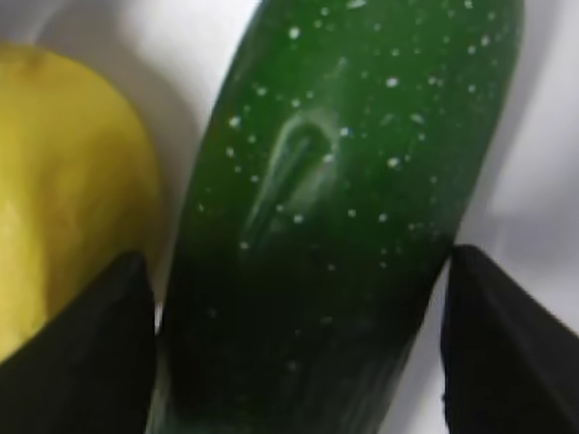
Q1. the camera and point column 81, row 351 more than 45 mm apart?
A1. Yes.

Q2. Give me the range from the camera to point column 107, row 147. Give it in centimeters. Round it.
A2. Approximately 12 cm.

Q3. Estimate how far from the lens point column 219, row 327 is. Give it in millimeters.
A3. Approximately 111 mm.

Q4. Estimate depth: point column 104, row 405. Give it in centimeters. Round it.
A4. Approximately 10 cm.

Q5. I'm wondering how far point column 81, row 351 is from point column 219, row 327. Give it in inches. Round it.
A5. Approximately 1 in.

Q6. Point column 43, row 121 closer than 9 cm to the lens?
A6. No.

